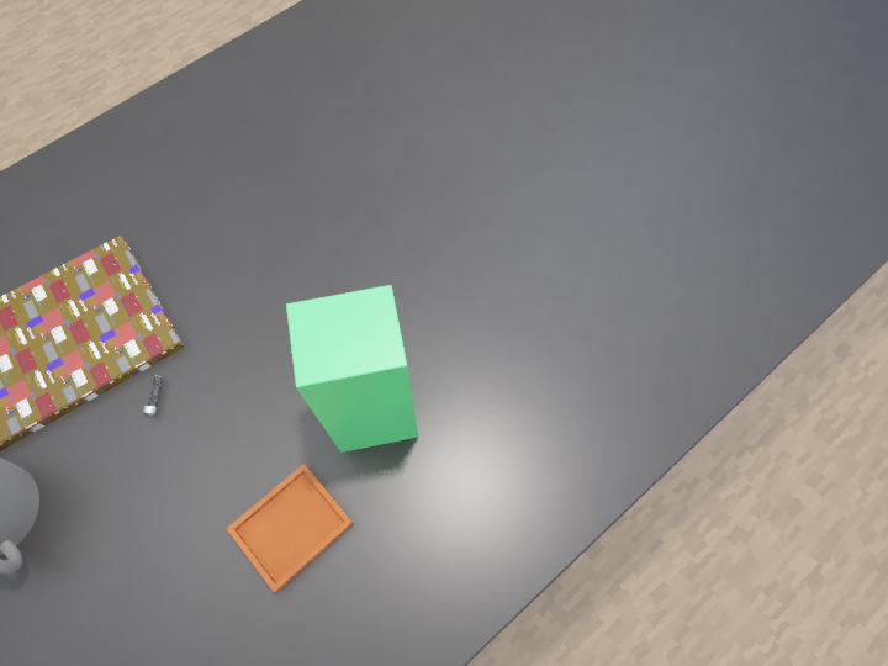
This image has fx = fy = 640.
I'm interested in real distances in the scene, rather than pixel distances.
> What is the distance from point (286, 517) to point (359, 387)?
0.20 metres
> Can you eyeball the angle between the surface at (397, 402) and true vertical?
0°
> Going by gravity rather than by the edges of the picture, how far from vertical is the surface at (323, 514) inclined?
90°
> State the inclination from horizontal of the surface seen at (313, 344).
0°
